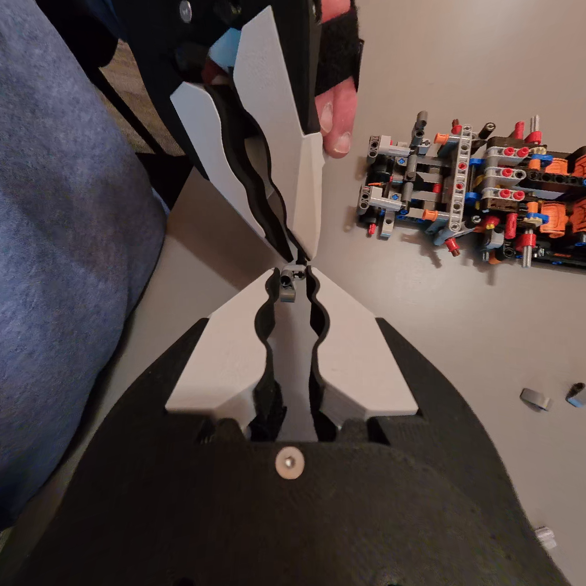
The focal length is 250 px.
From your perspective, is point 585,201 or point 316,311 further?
point 585,201

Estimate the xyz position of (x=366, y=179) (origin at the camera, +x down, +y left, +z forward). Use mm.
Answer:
(-98, -63, 212)

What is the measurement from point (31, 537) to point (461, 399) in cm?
30.8

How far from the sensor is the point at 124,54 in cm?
134.5

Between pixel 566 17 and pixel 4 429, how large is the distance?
0.53 m

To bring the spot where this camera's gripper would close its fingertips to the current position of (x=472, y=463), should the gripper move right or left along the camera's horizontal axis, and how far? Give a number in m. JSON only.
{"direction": "right", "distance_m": 0.038}

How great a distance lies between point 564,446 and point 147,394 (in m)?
0.25

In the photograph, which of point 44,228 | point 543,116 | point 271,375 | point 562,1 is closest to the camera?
point 271,375

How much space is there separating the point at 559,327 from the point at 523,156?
0.12 m

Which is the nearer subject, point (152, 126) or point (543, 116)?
point (543, 116)

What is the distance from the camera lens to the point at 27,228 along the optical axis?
131mm

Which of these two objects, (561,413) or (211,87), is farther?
(561,413)

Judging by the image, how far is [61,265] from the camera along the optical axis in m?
0.15

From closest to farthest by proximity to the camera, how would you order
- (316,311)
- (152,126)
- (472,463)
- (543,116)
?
(472,463), (316,311), (543,116), (152,126)

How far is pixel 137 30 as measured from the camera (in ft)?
0.36

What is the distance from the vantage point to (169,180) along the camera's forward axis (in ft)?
1.09

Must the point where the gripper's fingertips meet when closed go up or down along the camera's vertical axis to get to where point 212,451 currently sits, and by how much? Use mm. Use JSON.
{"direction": "down", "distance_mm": 48}

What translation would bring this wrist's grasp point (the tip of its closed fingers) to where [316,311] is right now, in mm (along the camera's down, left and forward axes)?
(23, -9, -48)

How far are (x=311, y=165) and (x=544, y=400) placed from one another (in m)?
0.21

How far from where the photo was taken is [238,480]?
4.7 cm

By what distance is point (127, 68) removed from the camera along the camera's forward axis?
1.31 m

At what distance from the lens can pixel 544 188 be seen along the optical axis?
167mm

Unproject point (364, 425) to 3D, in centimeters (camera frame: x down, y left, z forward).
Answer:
(3.2, -1.7, 5.9)

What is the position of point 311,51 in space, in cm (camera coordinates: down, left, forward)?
(-8.7, -0.7, 8.8)

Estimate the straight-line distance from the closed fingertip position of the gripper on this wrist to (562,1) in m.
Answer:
0.37

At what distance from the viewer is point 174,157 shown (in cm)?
36.6

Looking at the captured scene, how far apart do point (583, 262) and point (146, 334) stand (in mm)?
334
